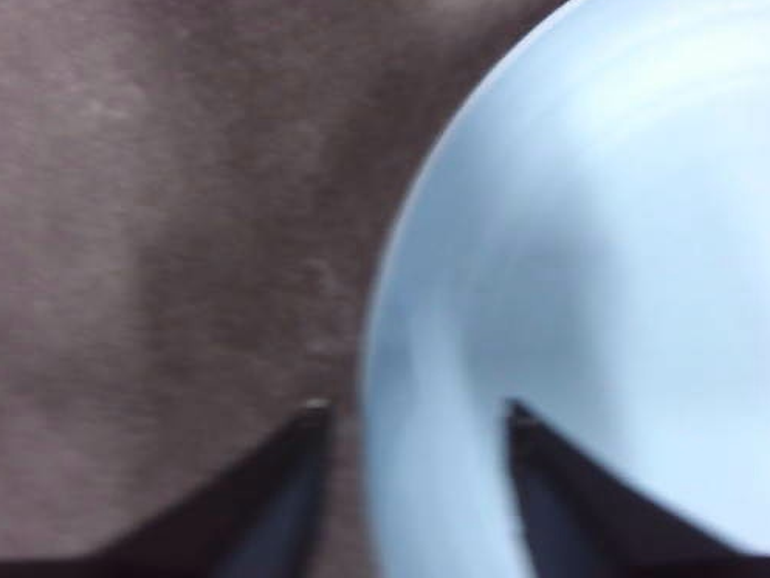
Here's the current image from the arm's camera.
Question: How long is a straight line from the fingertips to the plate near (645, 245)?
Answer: Around 0.069 meters.

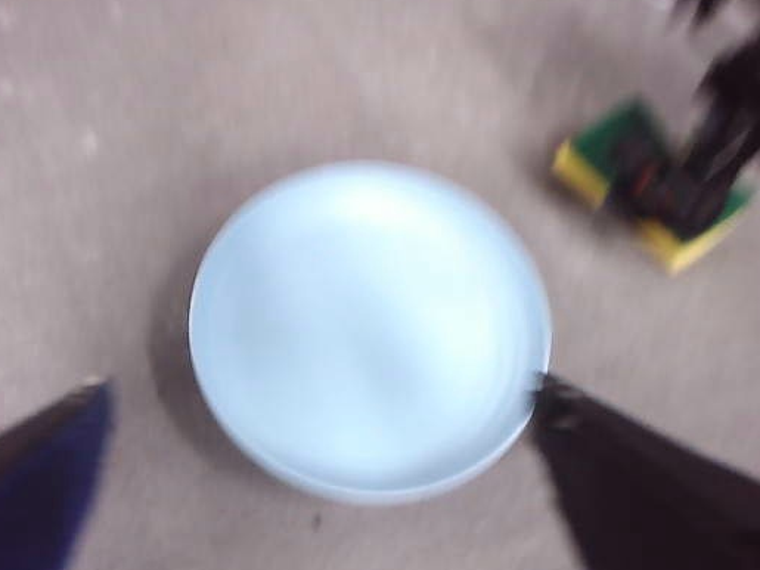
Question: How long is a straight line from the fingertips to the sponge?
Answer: Around 0.343 meters.

